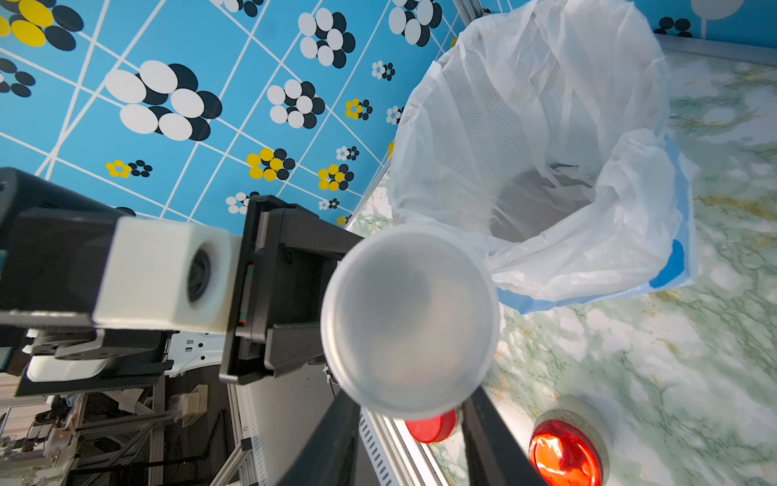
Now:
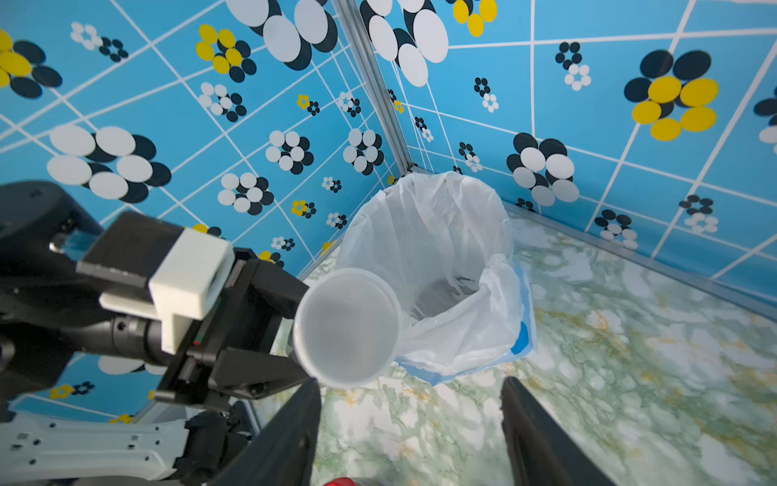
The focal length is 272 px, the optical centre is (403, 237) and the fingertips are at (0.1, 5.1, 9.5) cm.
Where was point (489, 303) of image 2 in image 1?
[612, 214]
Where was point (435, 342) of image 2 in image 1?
[524, 266]
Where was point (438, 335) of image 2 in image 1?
[527, 262]
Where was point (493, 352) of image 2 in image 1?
[613, 276]
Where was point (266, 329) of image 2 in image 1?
[321, 277]
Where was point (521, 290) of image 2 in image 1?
[676, 188]
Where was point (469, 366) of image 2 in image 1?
[574, 293]
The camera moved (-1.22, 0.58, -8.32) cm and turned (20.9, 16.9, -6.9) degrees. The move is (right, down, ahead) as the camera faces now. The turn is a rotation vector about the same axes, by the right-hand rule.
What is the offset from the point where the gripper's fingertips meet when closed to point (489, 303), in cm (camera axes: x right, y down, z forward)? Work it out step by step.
Match in image 1: (612, 214)
Lens distortion: small, but non-square pixels can throw off triangulation
Depth ~ 28.7 cm
Right of the camera ~ 9.0 cm
Down from the camera ~ 6.5 cm
From the fingertips = (right, down, depth) - fingertips = (9.0, 6.5, 28.7) - (0.1, 5.1, 9.5) = (8.9, 1.4, 19.2) cm
Would closing now pinch that exact spot? no
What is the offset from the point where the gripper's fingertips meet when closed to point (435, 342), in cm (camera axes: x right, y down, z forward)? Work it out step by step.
Match in image 1: (524, 266)
Lens distortion: small, but non-square pixels can throw off triangulation
Depth ~ 30.3 cm
Right of the camera ~ 3.6 cm
Down from the camera ~ 10.9 cm
From the fingertips = (right, down, depth) - fingertips = (3.6, 10.9, 30.3) - (0.1, 5.1, 9.5) = (3.5, 5.8, 20.8) cm
Would closing now pinch that exact spot? no
